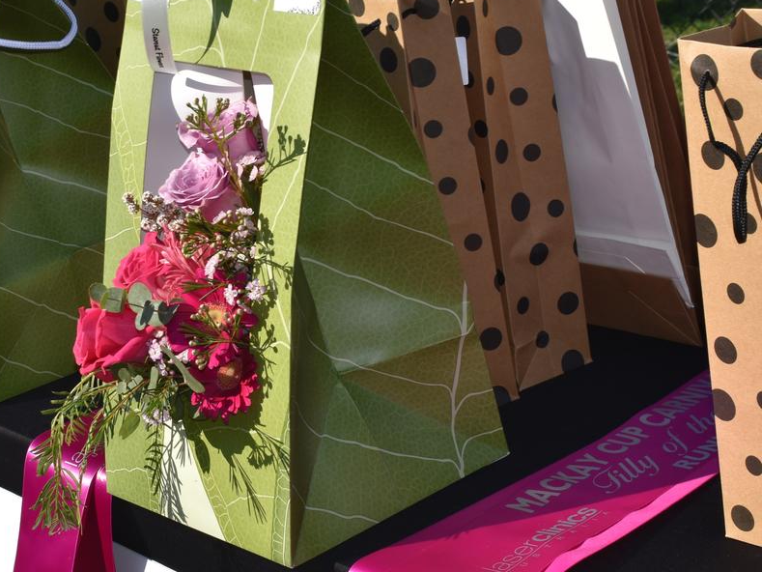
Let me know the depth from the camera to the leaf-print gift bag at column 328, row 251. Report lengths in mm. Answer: Depth: 1079 millimetres.
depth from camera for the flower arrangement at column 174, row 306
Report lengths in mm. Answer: That's 1089 millimetres.
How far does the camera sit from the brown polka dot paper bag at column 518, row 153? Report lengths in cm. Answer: 121 centimetres.
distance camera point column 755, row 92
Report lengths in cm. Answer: About 99 centimetres.
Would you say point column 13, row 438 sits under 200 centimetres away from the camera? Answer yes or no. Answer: yes
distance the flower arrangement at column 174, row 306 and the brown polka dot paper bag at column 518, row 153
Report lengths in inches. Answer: About 11 inches, straight-line.
